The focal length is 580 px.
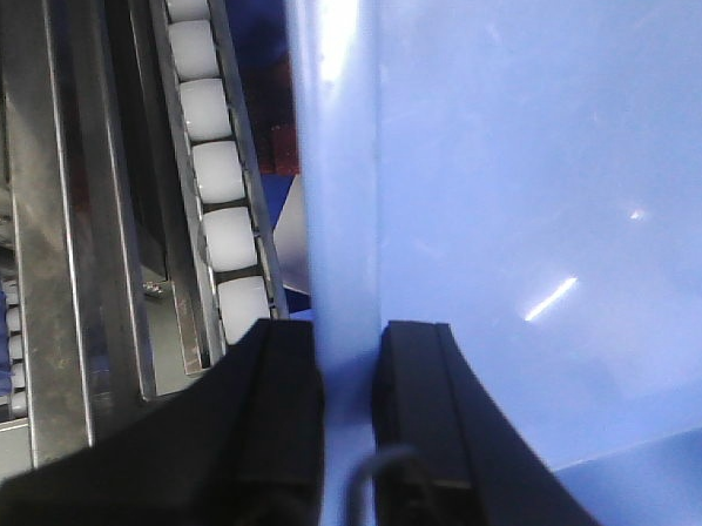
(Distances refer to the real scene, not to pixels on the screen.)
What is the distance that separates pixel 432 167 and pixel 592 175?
4.8 cm

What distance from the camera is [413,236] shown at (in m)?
0.166

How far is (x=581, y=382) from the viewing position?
20.0cm

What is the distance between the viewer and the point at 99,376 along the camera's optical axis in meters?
0.256

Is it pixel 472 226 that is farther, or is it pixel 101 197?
pixel 101 197

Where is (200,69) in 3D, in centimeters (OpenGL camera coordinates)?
(-7.5, 9.7, -28.7)

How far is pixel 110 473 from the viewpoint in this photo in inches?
2.53

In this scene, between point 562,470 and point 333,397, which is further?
point 562,470

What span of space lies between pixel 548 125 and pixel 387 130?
43 millimetres

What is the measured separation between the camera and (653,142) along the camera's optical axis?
0.166 meters

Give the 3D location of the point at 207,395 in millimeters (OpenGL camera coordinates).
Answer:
(-21, -19, -84)

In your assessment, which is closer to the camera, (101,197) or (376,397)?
(376,397)

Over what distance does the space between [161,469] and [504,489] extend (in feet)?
0.128

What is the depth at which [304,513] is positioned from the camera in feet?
0.235

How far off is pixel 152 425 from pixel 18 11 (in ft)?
0.916

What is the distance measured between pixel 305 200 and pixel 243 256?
0.657 ft

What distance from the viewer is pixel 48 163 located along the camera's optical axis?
26.2 centimetres

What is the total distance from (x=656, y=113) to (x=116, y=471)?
0.527 ft

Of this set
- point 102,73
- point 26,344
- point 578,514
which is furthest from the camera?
point 102,73

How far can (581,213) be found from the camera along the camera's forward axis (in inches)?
6.77

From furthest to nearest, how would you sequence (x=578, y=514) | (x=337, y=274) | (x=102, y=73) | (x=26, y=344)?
(x=102, y=73) > (x=26, y=344) > (x=337, y=274) > (x=578, y=514)

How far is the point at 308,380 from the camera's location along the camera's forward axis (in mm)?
93

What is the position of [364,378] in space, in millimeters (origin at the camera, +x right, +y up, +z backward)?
(2, -21, -107)
